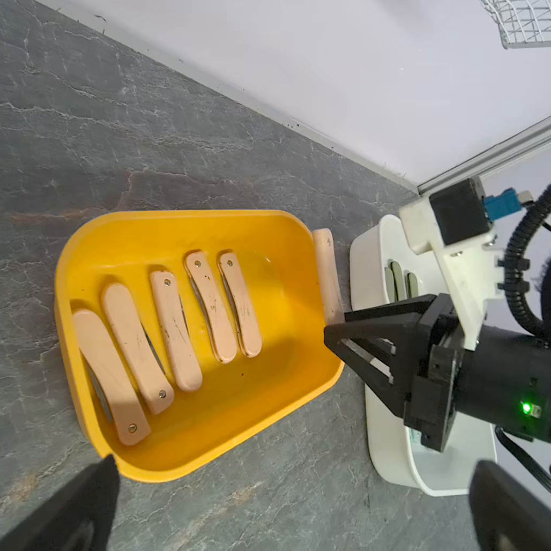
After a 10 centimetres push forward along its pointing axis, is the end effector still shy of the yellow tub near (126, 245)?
yep
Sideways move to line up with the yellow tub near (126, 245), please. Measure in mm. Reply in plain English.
The off-center distance of the yellow tub near (126, 245) from the gripper centerline is 120 millimetres left.
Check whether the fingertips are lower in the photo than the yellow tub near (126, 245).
Yep.
